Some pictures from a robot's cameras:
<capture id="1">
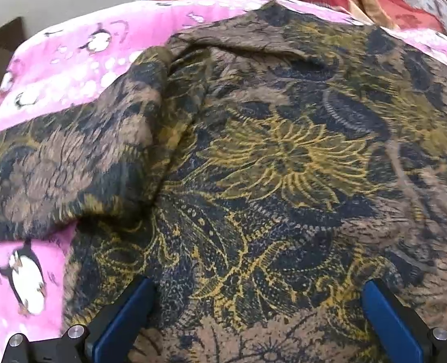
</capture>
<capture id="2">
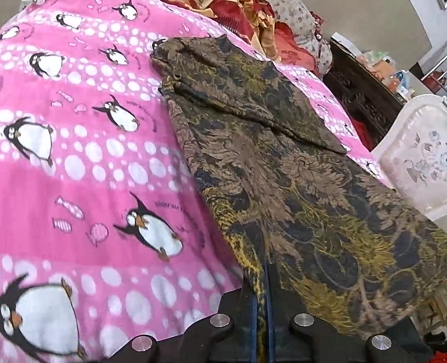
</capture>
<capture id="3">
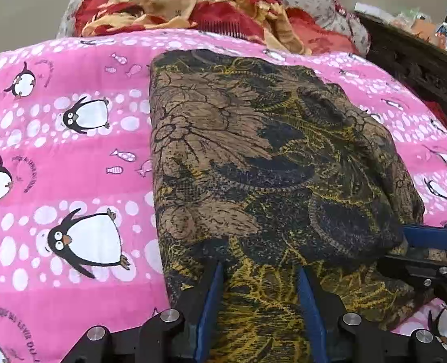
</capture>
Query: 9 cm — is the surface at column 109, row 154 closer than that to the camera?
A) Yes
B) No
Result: B
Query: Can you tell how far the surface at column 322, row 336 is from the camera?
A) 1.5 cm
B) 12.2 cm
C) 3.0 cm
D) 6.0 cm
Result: D
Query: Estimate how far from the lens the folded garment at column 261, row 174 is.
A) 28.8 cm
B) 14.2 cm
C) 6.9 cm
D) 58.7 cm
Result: B
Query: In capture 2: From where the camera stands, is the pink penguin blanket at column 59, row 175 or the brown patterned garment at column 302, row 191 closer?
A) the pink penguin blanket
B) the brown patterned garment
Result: A
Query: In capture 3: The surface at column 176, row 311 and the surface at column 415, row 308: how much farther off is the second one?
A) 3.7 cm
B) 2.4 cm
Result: A
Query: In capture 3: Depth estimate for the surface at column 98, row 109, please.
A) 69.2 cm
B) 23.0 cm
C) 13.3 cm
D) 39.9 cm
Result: B
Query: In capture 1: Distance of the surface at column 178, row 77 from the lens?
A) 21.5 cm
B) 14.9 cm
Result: A
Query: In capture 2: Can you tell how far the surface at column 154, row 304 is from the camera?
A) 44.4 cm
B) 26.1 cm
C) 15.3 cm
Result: C
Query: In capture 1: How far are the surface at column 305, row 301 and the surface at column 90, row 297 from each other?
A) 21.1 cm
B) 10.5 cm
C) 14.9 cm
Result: B
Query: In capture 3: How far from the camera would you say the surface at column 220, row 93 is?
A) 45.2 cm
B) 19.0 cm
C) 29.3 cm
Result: B
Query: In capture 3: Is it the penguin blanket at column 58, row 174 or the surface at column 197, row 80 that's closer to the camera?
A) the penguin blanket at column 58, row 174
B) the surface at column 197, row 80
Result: A
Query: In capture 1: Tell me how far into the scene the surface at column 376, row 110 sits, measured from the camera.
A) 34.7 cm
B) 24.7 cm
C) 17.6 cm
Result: C
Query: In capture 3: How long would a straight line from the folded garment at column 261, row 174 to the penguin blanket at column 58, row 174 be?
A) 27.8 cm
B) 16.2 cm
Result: B
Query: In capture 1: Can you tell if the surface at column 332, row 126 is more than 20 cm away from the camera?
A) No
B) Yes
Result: A
